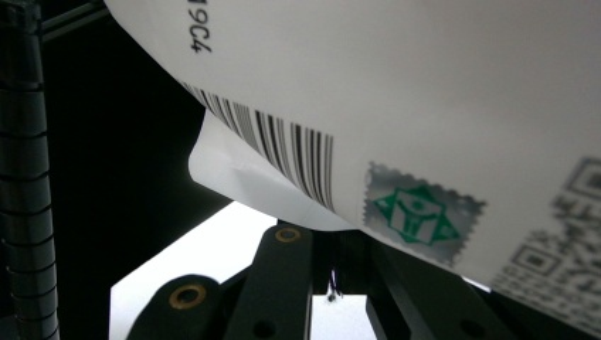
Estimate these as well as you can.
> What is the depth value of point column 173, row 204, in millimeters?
335 millimeters
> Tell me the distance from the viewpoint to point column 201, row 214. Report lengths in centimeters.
35.4 centimeters
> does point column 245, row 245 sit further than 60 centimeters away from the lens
no
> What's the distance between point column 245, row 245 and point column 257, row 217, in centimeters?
3.9 centimeters
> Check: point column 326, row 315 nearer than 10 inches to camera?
yes
